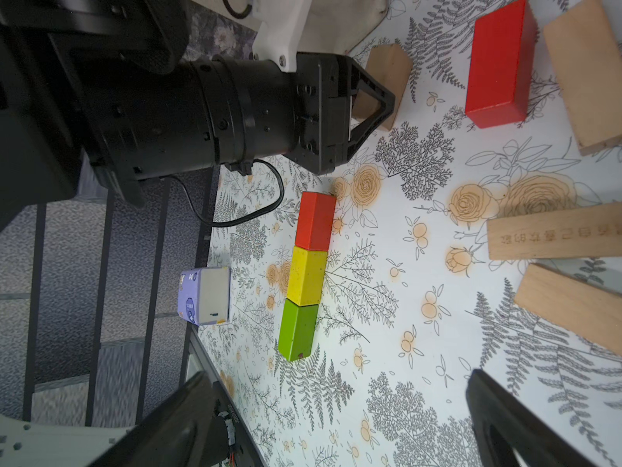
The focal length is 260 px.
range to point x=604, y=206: 5 inches
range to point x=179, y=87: 6 inches
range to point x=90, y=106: 5 inches
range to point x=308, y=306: 12 inches
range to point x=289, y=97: 7 inches
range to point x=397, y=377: 9 inches
